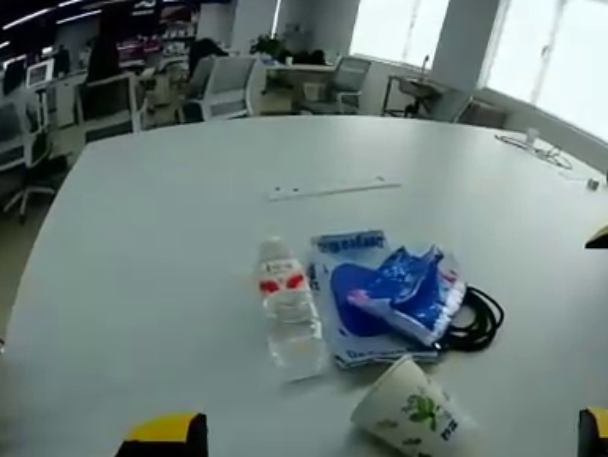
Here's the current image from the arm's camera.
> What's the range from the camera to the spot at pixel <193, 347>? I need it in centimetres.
That's 31.2 cm.
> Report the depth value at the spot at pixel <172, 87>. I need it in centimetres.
Roughly 399.3 cm from the viewpoint.
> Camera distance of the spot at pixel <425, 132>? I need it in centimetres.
The depth is 115.9 cm.
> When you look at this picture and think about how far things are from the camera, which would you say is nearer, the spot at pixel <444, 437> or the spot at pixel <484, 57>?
That's the spot at pixel <444, 437>.
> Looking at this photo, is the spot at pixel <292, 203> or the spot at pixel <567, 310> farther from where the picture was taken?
The spot at pixel <292, 203>, by depth.
